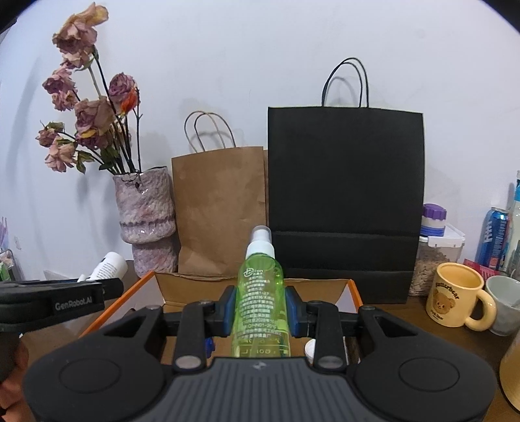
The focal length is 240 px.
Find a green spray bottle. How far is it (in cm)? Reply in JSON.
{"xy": [260, 302], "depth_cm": 11.1}
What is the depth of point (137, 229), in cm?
44.8
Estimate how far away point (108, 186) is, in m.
0.59
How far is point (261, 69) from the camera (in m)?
0.41
